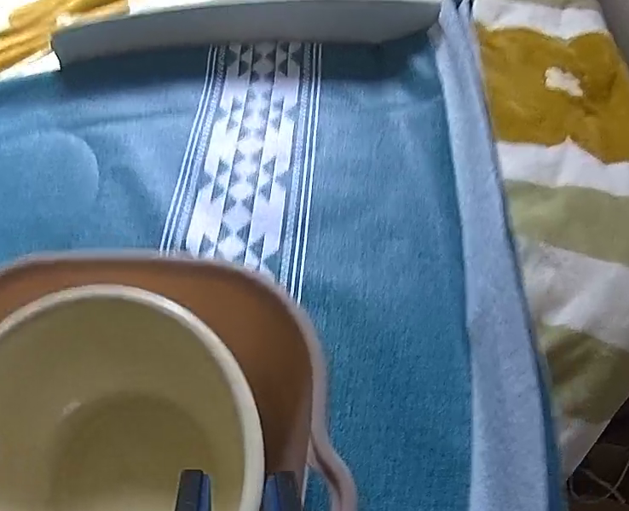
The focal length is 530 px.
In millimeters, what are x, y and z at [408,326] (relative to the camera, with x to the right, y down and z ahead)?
(37, 27, 204)

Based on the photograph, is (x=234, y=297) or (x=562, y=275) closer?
(x=234, y=297)

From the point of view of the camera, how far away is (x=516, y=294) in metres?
0.166

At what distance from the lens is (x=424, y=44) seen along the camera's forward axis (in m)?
0.280

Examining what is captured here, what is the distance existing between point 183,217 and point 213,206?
1.5cm

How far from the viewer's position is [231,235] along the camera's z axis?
0.233 meters

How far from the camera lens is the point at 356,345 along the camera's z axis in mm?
202

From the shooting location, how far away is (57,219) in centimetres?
24.8

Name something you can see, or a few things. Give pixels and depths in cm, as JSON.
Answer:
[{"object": "floral quilt", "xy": [574, 90], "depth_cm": 50.5}]

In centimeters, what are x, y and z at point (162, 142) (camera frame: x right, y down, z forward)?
(-7.8, -6.2, 26.8)

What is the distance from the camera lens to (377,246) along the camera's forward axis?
0.737ft

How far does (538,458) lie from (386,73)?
0.706 feet

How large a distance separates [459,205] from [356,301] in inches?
2.64

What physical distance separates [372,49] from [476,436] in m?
0.220

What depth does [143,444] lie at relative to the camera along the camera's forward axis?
0.129 meters

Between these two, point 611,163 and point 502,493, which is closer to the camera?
point 502,493

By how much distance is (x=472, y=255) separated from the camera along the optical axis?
0.208 meters

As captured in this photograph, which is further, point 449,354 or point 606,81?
point 606,81
